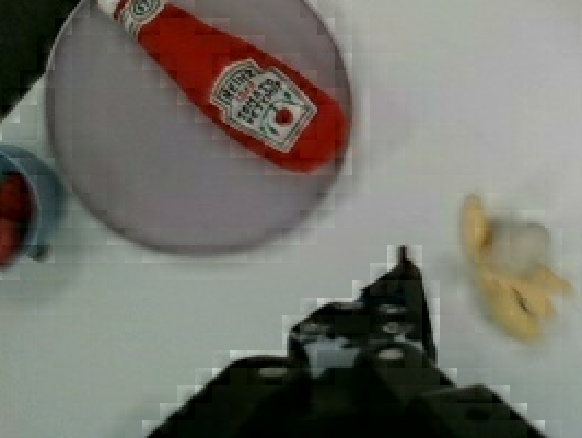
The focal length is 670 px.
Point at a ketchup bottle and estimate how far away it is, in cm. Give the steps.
Position in the image: (254, 95)
Endpoints: (197, 106), (241, 41)
Size in pixels = √((241 - 197)² + (106 - 41)²) = 78 px
Real size ≈ 6.4 cm
Depth = focal length × real size / size in pixels = 670 × 6.4 / 78 = 55.0 cm
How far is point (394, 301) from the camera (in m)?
0.14
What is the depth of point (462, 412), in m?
0.08
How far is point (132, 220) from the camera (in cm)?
56.9
